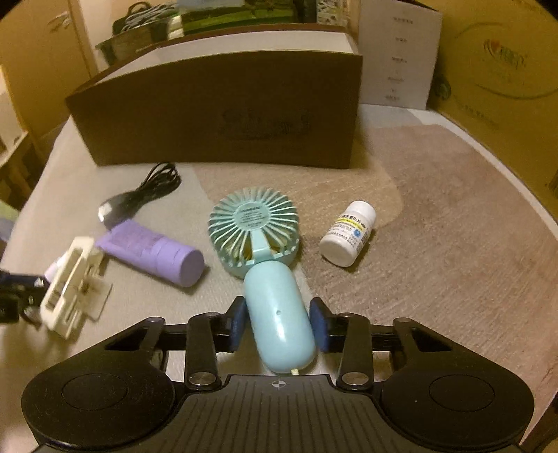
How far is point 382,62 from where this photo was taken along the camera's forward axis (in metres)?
0.290

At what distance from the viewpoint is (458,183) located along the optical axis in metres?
0.234

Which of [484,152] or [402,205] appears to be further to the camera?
[484,152]

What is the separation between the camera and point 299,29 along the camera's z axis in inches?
12.28

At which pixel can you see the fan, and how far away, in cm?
(275, 306), 12.3 cm

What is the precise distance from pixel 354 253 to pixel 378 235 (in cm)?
4.4

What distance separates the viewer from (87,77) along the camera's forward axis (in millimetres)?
1127

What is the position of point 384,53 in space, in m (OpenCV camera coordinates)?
(0.152, -0.268, 0.278)

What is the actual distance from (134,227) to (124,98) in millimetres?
142

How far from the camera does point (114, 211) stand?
0.211 m

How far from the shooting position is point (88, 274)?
16.5 centimetres

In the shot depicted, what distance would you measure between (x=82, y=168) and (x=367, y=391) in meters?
0.428

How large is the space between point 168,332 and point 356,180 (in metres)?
0.213

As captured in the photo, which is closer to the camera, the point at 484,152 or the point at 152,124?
the point at 152,124

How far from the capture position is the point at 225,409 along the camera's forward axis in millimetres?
47

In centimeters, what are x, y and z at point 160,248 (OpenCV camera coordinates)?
(-8.2, 0.5, 16.8)

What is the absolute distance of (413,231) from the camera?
0.199 m

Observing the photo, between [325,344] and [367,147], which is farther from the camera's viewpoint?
[367,147]
